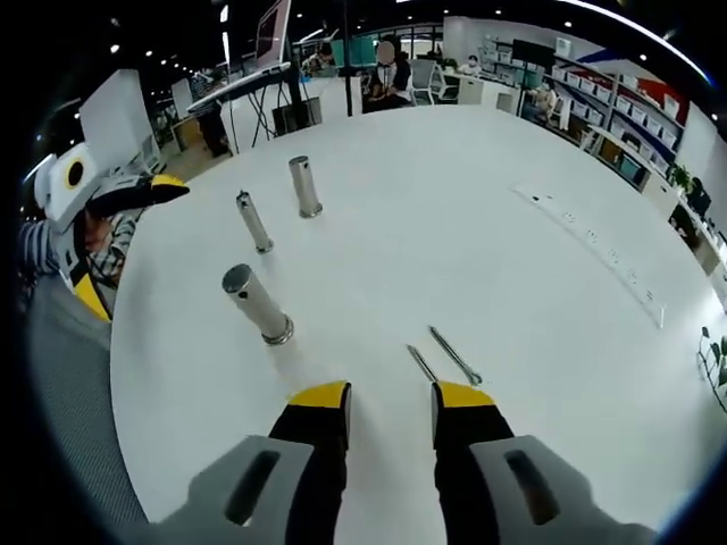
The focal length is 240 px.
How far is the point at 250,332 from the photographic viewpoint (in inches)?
6.64

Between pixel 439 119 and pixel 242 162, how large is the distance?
47.0 cm

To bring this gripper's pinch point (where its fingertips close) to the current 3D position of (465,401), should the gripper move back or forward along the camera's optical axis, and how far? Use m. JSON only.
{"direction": "back", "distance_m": 0.043}

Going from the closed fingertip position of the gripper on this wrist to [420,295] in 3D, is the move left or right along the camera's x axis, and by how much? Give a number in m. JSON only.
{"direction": "right", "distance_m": 0.030}

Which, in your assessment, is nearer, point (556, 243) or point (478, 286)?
point (478, 286)

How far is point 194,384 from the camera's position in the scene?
137mm

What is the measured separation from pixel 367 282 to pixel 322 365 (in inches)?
3.00

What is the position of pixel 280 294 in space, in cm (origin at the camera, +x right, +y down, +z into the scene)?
(-8.2, 1.4, 19.1)

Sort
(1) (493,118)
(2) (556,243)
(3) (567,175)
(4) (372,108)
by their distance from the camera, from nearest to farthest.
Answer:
(2) (556,243), (3) (567,175), (1) (493,118), (4) (372,108)

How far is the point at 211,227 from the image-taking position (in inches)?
10.14

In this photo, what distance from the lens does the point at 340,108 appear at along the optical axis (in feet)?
5.33

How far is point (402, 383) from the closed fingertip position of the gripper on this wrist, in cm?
2.4

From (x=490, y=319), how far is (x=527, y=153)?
1.429 feet

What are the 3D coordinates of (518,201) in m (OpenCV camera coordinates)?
(0.187, -0.101, 0.270)

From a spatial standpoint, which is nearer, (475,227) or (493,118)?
(475,227)

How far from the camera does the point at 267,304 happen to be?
0.14 metres

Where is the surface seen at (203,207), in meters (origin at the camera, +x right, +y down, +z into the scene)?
(-0.273, -0.111, 0.294)

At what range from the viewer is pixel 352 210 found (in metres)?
0.26

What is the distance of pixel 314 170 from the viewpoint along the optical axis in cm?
32.5

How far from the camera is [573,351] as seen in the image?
145 mm

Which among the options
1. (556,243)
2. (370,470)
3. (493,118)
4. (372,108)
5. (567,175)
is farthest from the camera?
(372,108)

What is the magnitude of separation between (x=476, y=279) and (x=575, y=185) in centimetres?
36.9

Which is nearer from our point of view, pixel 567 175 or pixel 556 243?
pixel 556 243

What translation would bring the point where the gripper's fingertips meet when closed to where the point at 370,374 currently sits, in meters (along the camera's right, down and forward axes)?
(-0.009, 0.002, 0.025)

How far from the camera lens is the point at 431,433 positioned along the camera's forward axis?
124 mm

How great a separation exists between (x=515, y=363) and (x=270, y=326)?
6.84 inches

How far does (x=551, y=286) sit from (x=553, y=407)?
0.11 metres
